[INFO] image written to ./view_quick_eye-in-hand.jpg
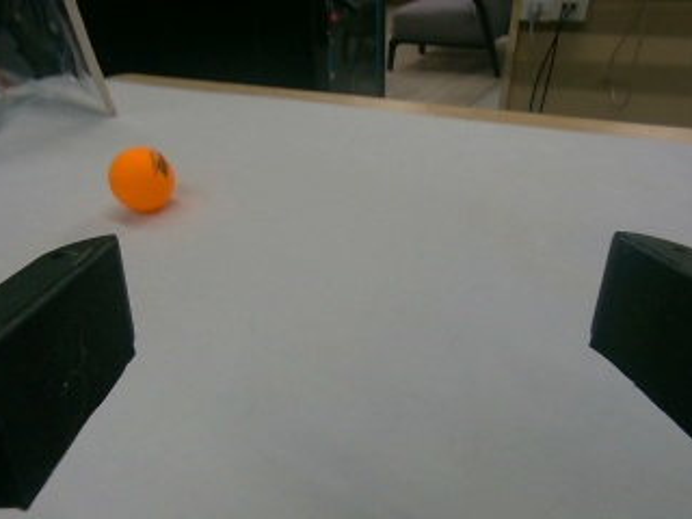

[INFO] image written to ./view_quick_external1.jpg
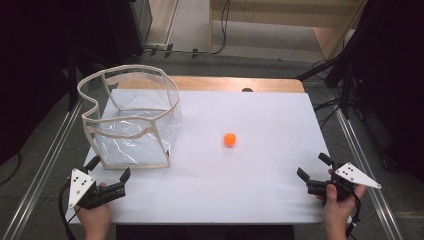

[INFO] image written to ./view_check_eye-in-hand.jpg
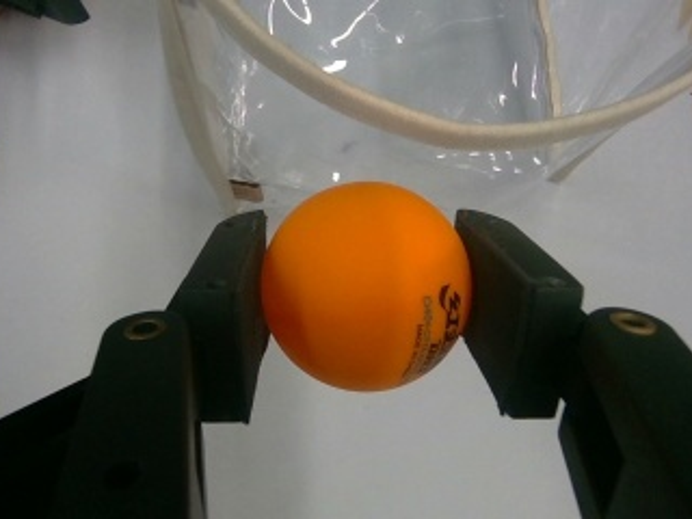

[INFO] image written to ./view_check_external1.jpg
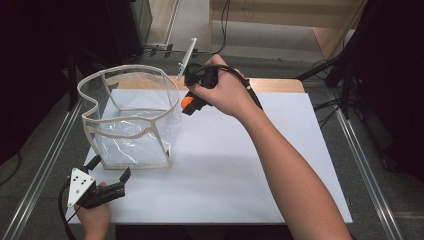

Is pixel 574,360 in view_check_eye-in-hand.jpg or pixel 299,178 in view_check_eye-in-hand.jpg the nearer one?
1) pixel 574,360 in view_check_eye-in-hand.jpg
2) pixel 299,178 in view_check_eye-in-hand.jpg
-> 1
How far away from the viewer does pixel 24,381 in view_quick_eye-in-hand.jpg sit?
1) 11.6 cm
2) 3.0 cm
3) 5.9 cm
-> 3
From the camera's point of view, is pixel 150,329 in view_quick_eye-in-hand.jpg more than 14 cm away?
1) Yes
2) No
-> 1
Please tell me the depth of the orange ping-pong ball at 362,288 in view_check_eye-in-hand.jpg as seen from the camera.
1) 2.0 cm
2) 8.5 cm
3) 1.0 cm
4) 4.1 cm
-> 2
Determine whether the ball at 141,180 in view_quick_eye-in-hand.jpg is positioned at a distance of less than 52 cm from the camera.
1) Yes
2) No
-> 1
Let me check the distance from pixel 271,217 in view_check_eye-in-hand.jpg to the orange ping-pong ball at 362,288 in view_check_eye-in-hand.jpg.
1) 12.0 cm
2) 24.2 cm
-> 2
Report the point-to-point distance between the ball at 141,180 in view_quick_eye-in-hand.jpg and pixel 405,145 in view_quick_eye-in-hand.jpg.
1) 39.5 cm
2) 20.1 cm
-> 2
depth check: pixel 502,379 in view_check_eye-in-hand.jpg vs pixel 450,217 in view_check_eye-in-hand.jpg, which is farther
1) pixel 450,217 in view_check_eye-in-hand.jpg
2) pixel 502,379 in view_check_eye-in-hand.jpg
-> 1
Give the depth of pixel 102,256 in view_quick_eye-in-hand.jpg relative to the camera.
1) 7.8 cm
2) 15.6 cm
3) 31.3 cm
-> 1
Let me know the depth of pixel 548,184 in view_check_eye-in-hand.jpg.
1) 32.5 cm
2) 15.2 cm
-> 1
